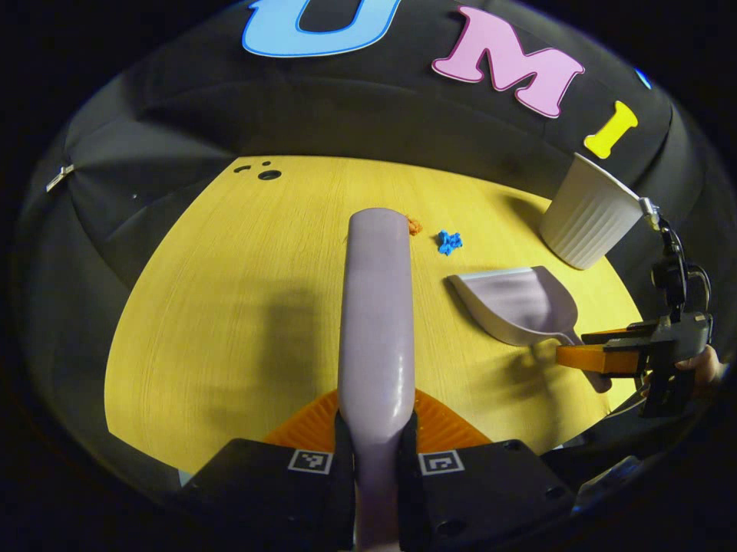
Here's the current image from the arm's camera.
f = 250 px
Work out how far the broom seen at [375, 307] is from the camera's viewpoint.
0.117 m.
How far is pixel [434, 278] from me, looking through this camera?
0.357 m.
In three-dimensional space, how far apart are pixel [203, 218] and the broom seen at [375, 307]?
0.422 m.
what is the distance from camera to pixel [302, 336] minus the distance to pixel [390, 348]
0.154 m.
Tell me how far into the scene pixel [502, 386] sits, measured from the camera.
0.246 m.
Please tell me the depth of pixel [266, 289] as seen from the camera.
0.296 m.
